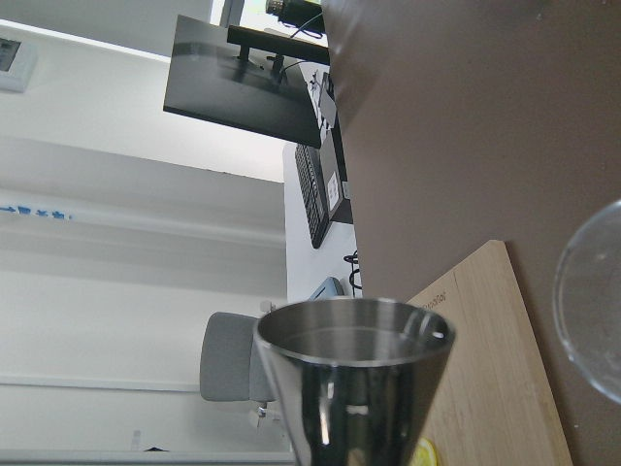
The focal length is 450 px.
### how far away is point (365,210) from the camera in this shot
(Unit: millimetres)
770

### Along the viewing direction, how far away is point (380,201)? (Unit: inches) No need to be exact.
28

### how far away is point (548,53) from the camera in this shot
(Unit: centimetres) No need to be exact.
43

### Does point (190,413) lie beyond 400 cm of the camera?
No.

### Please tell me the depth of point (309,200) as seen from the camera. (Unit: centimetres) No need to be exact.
132

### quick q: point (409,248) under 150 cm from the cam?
Yes.

